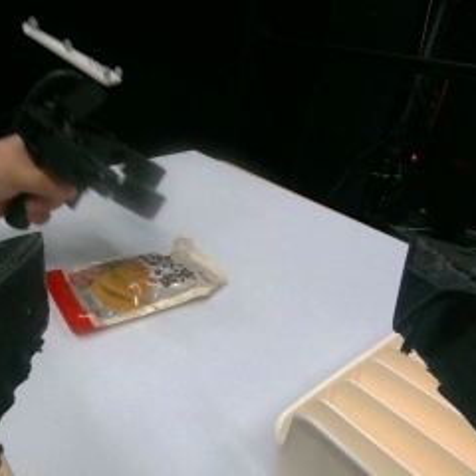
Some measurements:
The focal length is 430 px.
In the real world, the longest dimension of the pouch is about 16.2cm.
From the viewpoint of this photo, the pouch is 39.1cm away.
